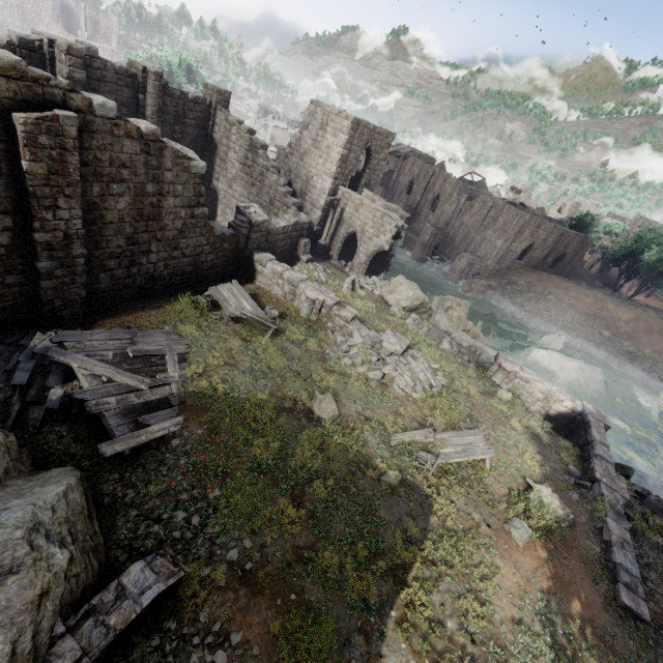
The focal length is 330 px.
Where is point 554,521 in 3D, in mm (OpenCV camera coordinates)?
(7224, 6151, 10727)

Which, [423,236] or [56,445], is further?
[423,236]

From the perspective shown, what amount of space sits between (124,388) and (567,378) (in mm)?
31358

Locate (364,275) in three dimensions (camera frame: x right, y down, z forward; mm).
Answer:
(2576, -4457, 26172)

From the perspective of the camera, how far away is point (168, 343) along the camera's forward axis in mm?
11914

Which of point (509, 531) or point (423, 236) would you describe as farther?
point (423, 236)

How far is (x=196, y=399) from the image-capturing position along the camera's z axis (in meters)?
10.7

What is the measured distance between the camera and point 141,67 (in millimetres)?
17734

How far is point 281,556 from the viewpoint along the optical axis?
7.70m

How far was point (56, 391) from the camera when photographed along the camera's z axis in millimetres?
9086

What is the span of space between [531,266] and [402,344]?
4138cm

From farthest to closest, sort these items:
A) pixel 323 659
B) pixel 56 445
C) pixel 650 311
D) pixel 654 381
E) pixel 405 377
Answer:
pixel 650 311 > pixel 654 381 > pixel 405 377 > pixel 56 445 > pixel 323 659

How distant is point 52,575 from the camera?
17.6 ft

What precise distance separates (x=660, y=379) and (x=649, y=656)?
33992 millimetres

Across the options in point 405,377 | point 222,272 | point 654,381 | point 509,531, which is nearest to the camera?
point 509,531

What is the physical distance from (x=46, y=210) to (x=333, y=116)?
1977cm

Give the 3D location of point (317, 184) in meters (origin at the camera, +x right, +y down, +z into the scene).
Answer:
(-1.07, -11.26, 25.45)

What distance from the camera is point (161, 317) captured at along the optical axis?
1377cm

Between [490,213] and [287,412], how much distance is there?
4402cm

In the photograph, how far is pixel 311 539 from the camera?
822cm

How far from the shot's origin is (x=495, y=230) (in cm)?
4341

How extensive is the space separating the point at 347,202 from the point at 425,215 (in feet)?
114

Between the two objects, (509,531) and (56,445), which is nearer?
(56,445)
